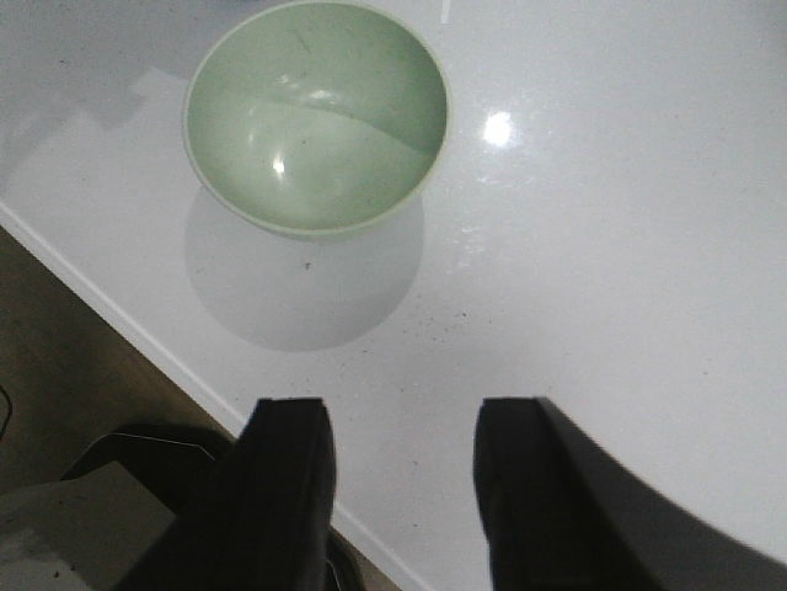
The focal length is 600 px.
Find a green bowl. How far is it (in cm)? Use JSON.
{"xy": [315, 117], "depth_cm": 37.0}
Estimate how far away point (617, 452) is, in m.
0.31
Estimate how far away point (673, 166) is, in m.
0.36
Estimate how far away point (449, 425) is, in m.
0.31
